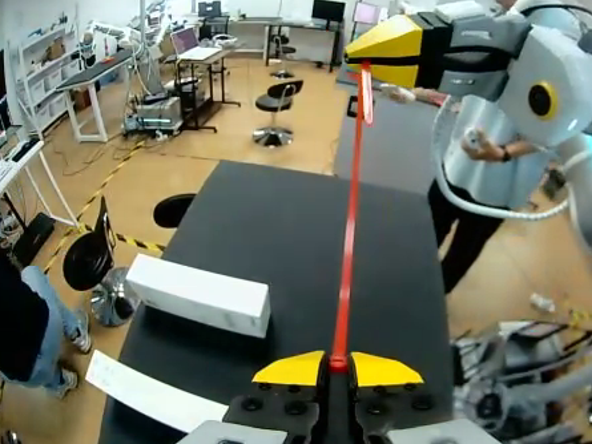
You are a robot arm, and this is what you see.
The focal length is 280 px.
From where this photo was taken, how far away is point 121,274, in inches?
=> Approximately 54.7 inches.
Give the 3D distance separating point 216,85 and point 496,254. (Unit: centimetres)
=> Around 361.3 centimetres.
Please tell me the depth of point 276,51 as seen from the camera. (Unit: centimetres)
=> The camera is 410.2 centimetres from point 276,51.
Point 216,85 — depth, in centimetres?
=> 327.7 centimetres, roughly.
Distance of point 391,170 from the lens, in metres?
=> Roughly 1.840 metres.
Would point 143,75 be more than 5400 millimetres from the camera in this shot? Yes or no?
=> no
